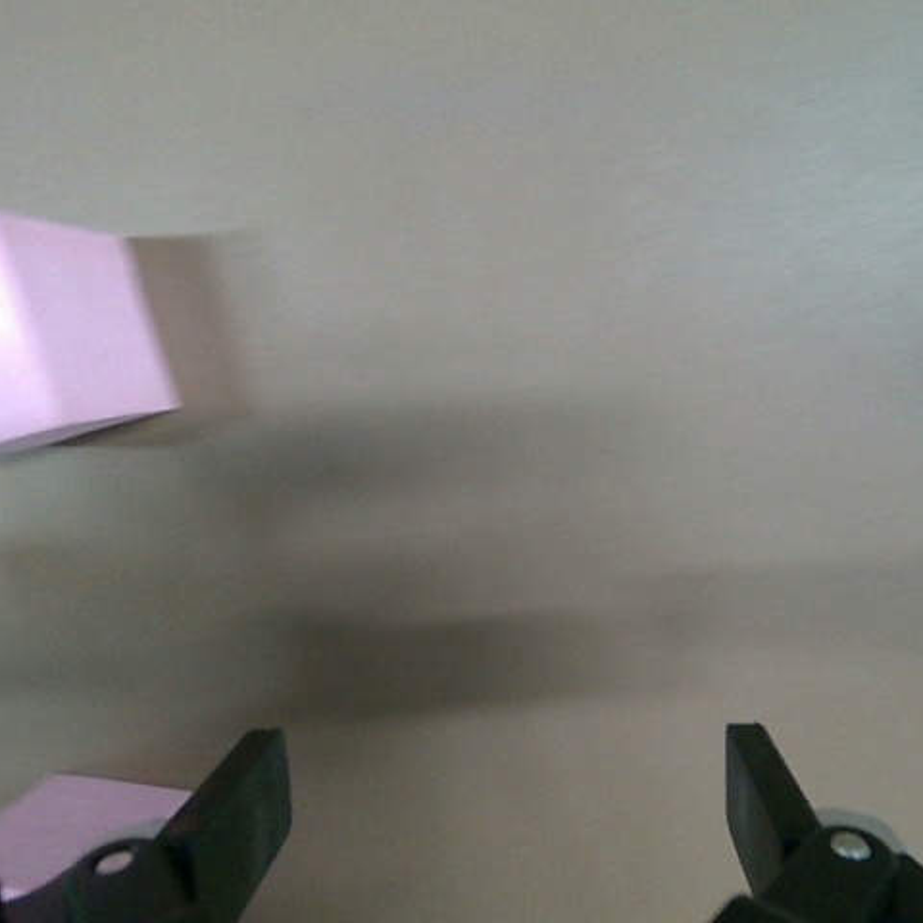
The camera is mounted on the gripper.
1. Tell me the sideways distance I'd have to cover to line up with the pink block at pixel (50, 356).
13.8 centimeters to the left
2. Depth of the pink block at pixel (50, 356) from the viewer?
21.7 centimeters
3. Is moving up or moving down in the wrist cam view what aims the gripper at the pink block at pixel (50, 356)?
up
